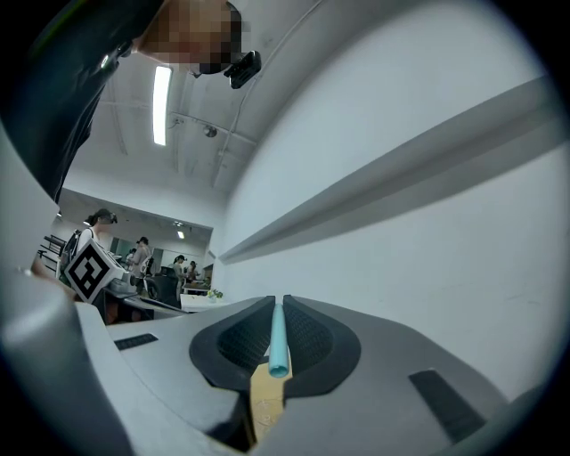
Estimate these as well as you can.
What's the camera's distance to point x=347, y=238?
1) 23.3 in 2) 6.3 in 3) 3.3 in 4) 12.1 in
1
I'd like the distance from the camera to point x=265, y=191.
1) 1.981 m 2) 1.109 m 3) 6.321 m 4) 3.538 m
2
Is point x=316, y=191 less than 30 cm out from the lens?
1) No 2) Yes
1
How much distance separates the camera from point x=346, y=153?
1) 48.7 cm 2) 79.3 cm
1
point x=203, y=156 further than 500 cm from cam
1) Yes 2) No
2
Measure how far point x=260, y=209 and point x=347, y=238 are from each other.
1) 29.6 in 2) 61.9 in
1
